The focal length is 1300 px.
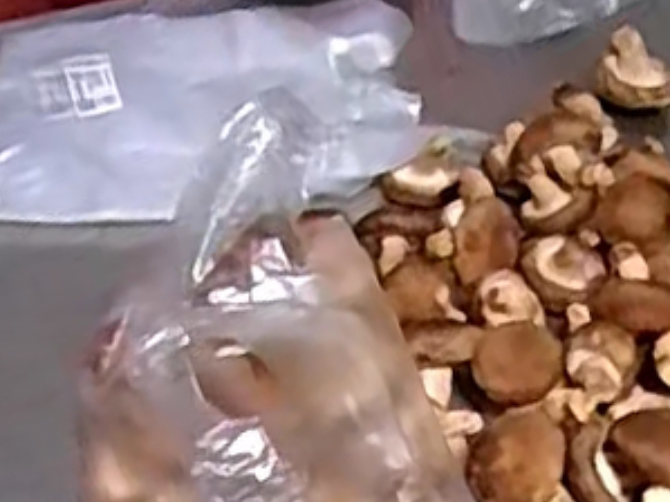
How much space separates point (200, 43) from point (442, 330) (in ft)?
1.188

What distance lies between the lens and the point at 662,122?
2.999ft

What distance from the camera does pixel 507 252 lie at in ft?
2.495

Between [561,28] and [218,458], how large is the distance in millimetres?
513

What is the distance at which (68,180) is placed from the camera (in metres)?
0.845

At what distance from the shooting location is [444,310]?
74.5 centimetres

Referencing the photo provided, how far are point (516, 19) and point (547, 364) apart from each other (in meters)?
0.318

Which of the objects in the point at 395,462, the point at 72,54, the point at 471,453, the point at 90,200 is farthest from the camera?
the point at 72,54

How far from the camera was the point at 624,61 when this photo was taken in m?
0.913

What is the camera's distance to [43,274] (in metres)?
0.807

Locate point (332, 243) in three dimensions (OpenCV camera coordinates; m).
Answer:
(-0.001, -0.004, 0.733)

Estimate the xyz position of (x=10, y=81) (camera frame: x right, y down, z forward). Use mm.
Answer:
(-217, -113, 894)

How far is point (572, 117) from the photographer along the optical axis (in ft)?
2.646

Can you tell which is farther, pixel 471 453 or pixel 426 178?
pixel 426 178

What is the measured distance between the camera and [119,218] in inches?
32.30

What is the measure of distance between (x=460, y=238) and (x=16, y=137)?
0.303m

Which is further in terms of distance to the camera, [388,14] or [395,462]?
[388,14]

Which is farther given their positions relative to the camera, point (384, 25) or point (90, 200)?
point (384, 25)

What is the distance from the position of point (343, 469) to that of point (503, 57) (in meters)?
0.386

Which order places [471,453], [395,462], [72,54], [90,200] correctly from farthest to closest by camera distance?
1. [72,54]
2. [90,200]
3. [471,453]
4. [395,462]

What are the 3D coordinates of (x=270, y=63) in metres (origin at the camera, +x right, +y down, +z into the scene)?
(-0.046, -0.133, 0.935)

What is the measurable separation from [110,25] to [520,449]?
0.485m

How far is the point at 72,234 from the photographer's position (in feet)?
2.713
